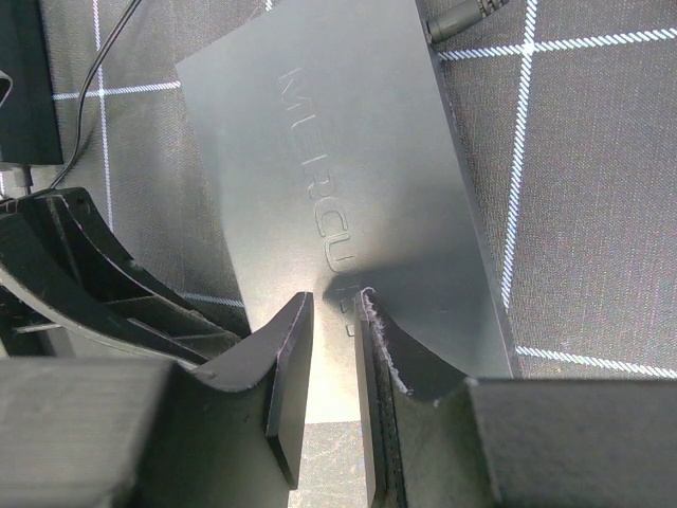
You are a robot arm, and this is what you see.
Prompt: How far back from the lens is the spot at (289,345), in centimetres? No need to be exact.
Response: The camera is 9 cm from the spot at (289,345).

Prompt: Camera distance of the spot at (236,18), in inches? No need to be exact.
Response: 7 in.

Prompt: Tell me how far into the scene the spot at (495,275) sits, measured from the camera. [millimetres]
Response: I'd estimate 151 mm.

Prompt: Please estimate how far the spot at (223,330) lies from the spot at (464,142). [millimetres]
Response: I'd say 131 mm.

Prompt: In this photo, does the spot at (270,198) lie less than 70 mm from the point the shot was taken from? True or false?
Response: false

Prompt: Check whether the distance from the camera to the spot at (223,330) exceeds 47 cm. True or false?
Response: false

